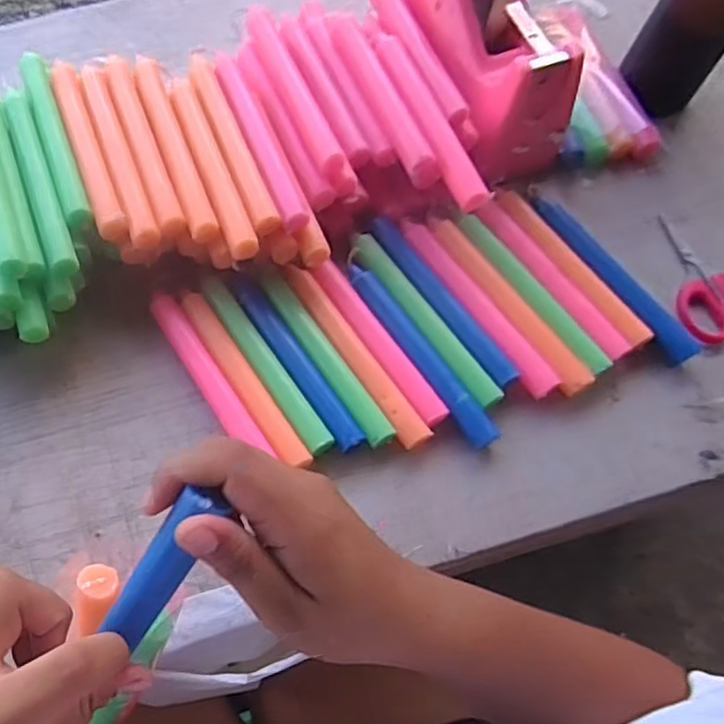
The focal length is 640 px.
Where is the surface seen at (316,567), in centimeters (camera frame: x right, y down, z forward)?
(-1.7, 7.6, 22.6)

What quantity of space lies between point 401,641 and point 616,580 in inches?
42.60

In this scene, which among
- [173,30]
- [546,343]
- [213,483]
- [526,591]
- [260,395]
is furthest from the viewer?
[526,591]

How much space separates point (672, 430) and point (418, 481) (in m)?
0.180

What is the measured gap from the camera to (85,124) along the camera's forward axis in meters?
0.470

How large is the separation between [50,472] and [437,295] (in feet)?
0.991

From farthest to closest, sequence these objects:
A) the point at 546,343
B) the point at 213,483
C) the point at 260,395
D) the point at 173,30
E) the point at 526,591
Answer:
the point at 526,591 > the point at 173,30 > the point at 546,343 > the point at 260,395 > the point at 213,483

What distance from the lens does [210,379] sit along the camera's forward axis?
17.19 inches

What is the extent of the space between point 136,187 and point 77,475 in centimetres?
20.1

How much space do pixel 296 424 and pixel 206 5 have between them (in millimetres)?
427

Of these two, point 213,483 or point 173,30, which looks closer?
point 213,483

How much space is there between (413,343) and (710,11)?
32.6cm

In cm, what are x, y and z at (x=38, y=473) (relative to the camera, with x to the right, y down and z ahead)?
(-22.0, 7.5, 39.4)

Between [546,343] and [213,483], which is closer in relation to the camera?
[213,483]

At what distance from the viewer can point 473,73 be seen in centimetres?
55.1

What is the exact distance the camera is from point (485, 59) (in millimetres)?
547

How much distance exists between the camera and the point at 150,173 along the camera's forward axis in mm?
457

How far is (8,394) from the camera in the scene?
1.379 ft

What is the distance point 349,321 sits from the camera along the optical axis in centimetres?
48.2

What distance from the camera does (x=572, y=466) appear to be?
0.473 metres

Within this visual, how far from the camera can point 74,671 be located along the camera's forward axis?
18.9cm

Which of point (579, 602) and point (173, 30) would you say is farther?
point (579, 602)

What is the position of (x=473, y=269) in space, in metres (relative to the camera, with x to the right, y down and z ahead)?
(0.072, -0.059, 0.519)
